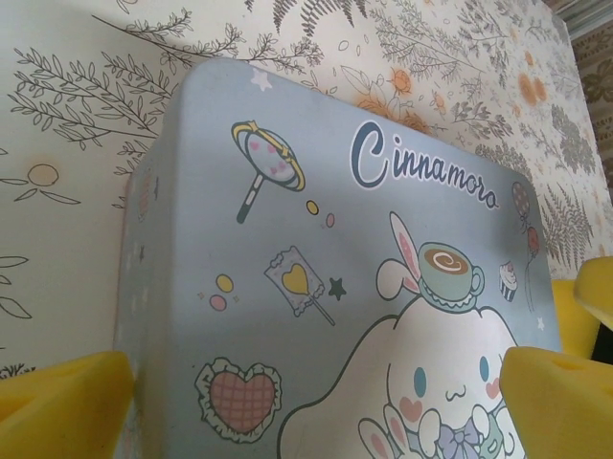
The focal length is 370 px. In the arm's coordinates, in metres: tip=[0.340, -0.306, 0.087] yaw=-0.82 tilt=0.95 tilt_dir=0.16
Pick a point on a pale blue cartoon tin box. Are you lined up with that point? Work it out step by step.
Pale blue cartoon tin box: at (335, 274)
Going straight down, the gripper lands at: (316, 366)
Offset right in the image ≈ 0.001 m
Offset up in the image ≈ 0.023 m
Image right, in the arm's axes = (cos(yaw), sin(yaw)) = (cos(-0.82), sin(-0.82)) = (0.682, -0.731)
Image up, in the arm's axes = (-sin(yaw), cos(yaw)) = (0.731, 0.682)
Move = offset right × image right + offset up × image up = 0.001 × (0.682, -0.731) + 0.023 × (0.731, 0.682) = (0.017, 0.015) m
New position = tip + move = (0.340, -0.306) + (0.017, 0.015) = (0.357, -0.291) m
Distance to move = √(0.017² + 0.015²) = 0.023 m
Lined up (within 0.02 m)? 0.023 ≥ 0.02, so no
